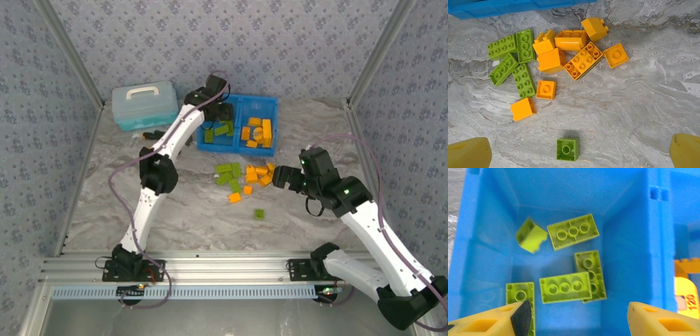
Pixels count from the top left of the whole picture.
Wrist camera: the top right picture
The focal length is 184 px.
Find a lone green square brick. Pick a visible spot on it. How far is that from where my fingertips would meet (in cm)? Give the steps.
Where the fingertips would meet: pixel (580, 144), depth ≈ 9.3 cm
Lone green square brick: pixel (568, 149), depth ≈ 29.2 cm
Forward = object depth − fingertip depth = 29.2 − 9.3 = 19.9 cm
Right of the fingertips ≈ -1.8 cm
Down from the fingertips ≈ 8.3 cm
Distance = √(forward² + right² + down²) = √(19.9² + (-1.8)² + 8.3²) = 21.6 cm
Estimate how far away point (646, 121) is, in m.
0.277
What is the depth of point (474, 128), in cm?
37.0
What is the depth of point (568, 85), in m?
0.325
